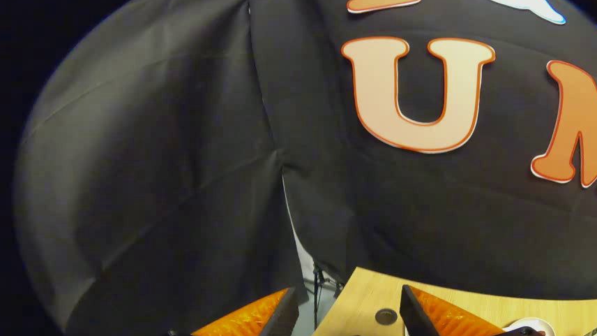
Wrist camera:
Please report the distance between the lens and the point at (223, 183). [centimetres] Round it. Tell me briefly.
From where the picture was taken, the point at (223, 183) is about 62 cm away.
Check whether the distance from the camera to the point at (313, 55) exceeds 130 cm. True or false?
false
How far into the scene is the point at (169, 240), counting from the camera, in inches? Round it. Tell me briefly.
The depth of the point at (169, 240) is 18 in.
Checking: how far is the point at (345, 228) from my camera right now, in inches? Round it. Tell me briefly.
The camera sees the point at (345, 228) at a depth of 30 in.
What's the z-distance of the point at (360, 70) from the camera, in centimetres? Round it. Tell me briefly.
In this image, the depth of the point at (360, 70) is roughly 48 cm.
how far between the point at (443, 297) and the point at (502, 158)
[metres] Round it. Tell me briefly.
Taking depth into account, the point at (443, 297) and the point at (502, 158) are 0.43 m apart.
